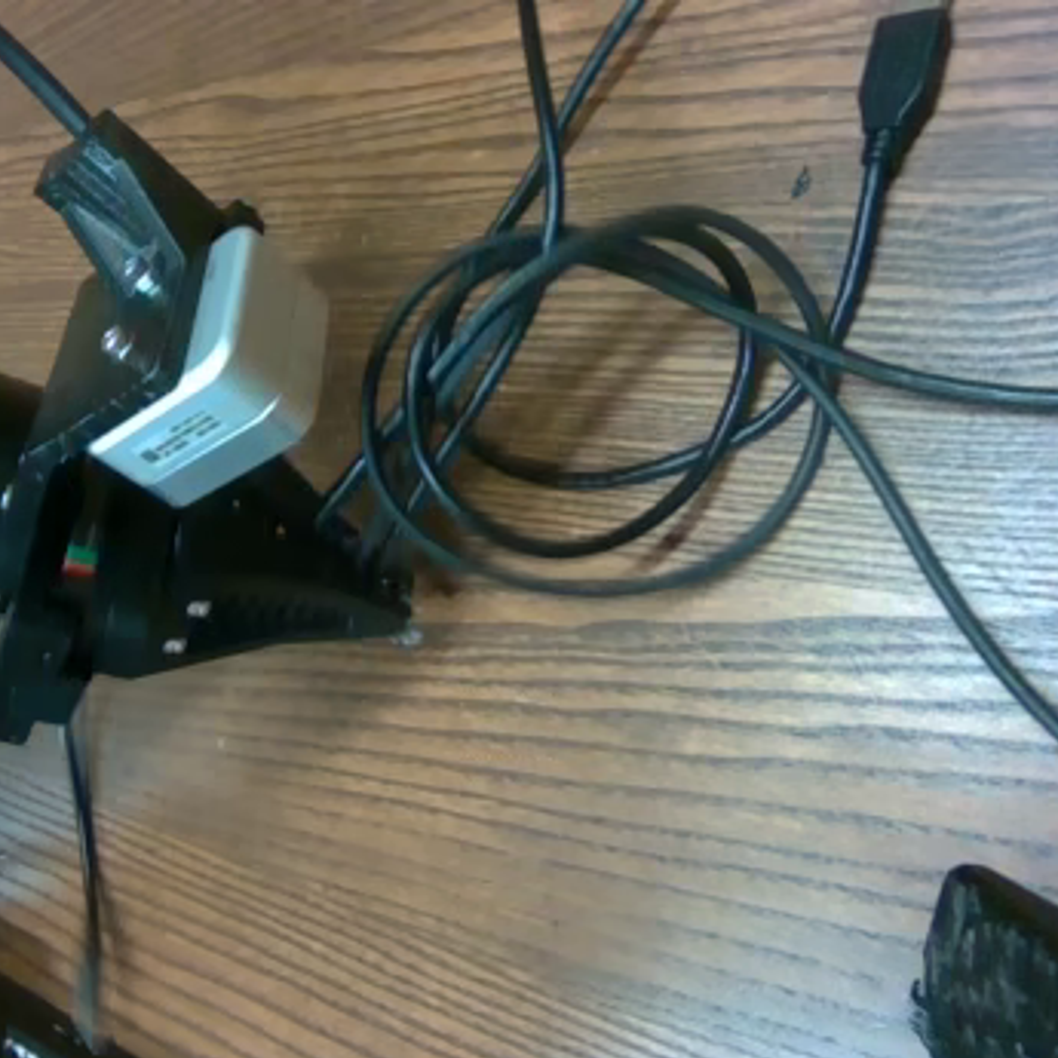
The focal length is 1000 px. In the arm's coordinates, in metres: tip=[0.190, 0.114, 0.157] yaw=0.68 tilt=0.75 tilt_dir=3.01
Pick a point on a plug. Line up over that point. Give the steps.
Plug: at (921, 56)
Spot straight below the gripper: (839, 750)
Error right in the image: about 0.024 m
Error up in the image: about 0.163 m
Image right, in the arm's axes = (cos(yaw), sin(yaw)) = (cos(0.68), sin(0.68)) = (0.778, 0.629)
Image up, in the arm's axes = (-sin(yaw), cos(yaw)) = (-0.629, 0.778)
Move = error right * image right + error up * image up = 0.024 * (0.778, 0.629) + 0.163 * (-0.629, 0.778) = (-0.084, 0.142) m
Goal = tip + move = (0.190, 0.114) + (-0.084, 0.142) = (0.106, 0.256) m
Length of the move = sqrt((-0.084)^2 + 0.142^2) = 0.165 m
Lined up before the move (within 0.02 m)? 0.165 >= 0.02, so no
